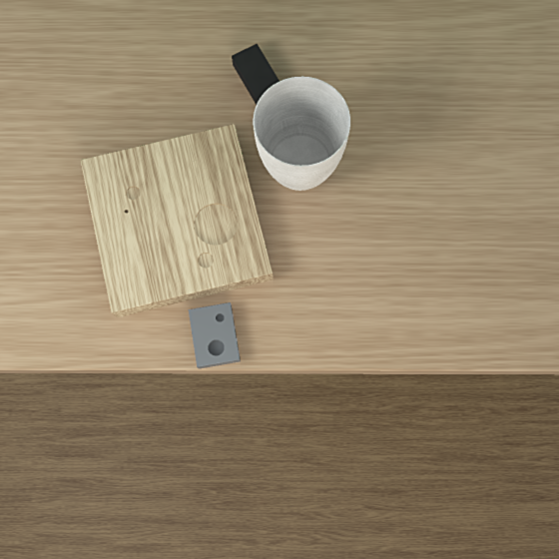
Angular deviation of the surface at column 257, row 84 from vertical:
89°
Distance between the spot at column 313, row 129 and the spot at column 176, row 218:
19 cm
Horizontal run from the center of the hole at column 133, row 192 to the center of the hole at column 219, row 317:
17 cm
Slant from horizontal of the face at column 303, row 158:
0°
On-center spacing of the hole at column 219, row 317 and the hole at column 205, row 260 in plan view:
6 cm
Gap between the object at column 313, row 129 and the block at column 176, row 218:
2 cm
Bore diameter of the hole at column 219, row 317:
1 cm
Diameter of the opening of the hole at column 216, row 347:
2 cm
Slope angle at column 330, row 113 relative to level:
84°
